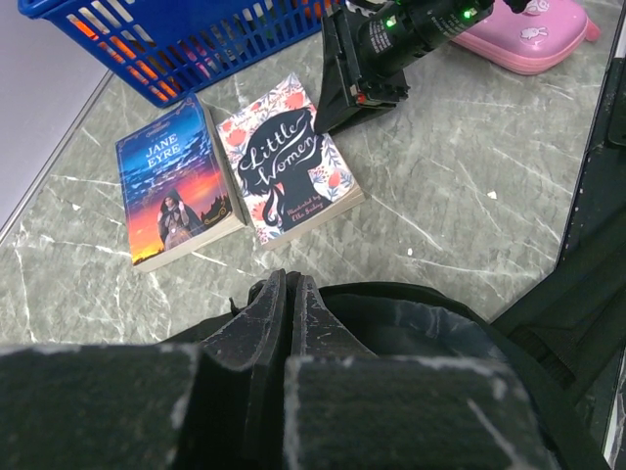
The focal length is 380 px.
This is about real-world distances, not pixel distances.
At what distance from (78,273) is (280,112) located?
34.8cm

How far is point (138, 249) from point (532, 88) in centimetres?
50.7

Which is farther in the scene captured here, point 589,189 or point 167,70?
point 167,70

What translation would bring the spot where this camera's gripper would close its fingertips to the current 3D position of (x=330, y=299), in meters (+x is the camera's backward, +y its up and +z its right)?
(-0.189, -0.037, 0.022)

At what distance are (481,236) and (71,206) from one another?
1.849ft

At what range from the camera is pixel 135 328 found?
1.515 feet

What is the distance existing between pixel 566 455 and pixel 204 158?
0.46 meters

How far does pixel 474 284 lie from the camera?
37.8 cm

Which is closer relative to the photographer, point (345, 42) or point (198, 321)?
point (345, 42)

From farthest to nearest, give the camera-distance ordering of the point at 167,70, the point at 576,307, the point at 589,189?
the point at 167,70
the point at 589,189
the point at 576,307

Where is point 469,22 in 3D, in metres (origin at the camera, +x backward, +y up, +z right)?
(-0.304, 0.173, 0.127)

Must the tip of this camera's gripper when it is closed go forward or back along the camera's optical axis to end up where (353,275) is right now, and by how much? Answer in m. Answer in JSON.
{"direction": "forward", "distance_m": 0.265}

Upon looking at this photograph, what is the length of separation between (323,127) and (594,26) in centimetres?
33.4

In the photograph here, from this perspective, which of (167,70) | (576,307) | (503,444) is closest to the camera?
(503,444)

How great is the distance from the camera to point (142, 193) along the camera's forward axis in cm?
50.4

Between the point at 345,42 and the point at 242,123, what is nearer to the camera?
the point at 345,42

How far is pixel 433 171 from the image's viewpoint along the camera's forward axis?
433 millimetres

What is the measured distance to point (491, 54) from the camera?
1.462ft

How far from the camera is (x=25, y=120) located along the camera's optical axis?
1.966 feet

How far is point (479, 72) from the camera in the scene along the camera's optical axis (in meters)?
0.47

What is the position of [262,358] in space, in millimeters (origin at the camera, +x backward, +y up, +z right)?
(-70, -22, -9)

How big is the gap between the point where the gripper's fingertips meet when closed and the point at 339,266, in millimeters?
275

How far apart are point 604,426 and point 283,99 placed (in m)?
0.47

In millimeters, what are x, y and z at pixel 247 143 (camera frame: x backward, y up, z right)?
(-489, 120, -81)

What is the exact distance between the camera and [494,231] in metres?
0.39

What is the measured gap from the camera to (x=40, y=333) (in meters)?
0.50

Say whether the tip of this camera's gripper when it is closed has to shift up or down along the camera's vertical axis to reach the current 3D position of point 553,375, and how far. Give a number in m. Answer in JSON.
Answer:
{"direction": "down", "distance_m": 0.099}
